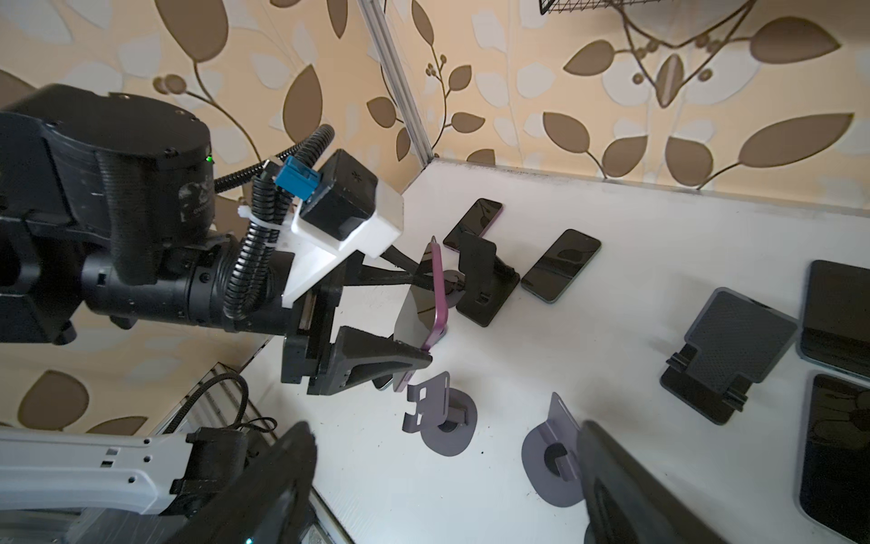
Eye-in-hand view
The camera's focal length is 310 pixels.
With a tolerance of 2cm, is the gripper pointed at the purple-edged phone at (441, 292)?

No.

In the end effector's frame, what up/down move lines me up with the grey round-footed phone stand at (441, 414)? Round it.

Down: 22cm.

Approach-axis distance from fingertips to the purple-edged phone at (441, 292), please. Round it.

15cm.

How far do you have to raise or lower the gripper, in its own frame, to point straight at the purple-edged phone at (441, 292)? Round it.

Down: 4cm.

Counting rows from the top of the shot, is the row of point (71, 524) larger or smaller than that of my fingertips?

Larger.

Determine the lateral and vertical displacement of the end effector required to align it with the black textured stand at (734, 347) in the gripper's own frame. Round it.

Right: 29cm / down: 12cm.

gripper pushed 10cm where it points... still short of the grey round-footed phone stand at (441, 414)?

Yes.

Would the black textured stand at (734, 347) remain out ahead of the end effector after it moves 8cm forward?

Yes.

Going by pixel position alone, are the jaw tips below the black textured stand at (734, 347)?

Yes.

